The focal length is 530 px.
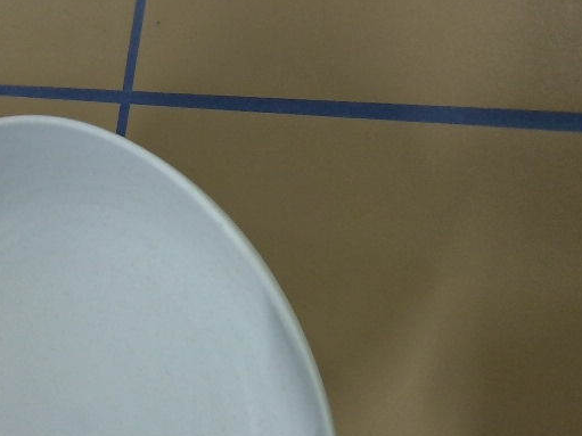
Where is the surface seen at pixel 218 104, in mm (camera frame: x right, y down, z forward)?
(-51, -80, 366)

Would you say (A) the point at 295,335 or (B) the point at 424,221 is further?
(B) the point at 424,221

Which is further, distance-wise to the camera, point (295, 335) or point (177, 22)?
point (177, 22)

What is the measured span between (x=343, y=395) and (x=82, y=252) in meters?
0.193

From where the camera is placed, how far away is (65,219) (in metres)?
0.184

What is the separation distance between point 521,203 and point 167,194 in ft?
0.653

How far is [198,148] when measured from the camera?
372mm

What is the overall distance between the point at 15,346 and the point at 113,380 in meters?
0.046

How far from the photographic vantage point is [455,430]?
11.43 inches

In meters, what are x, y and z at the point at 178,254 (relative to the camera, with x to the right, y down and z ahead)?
(-0.037, 0.012, 0.173)

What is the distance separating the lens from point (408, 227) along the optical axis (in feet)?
1.006

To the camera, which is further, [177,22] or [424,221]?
[177,22]

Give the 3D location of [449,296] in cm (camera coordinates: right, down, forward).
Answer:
(8.8, 4.4, 29.5)

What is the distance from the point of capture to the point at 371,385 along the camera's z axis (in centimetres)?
31.1

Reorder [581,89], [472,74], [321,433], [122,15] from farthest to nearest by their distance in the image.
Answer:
1. [122,15]
2. [472,74]
3. [581,89]
4. [321,433]

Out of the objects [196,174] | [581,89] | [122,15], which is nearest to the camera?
[581,89]

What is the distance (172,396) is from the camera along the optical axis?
0.584 feet

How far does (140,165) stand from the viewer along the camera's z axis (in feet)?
0.546

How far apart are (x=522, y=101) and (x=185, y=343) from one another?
0.221 metres

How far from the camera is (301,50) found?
1.122 ft

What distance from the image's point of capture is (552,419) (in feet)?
0.889

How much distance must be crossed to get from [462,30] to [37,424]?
0.287 m

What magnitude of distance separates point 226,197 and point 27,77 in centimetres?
22.9
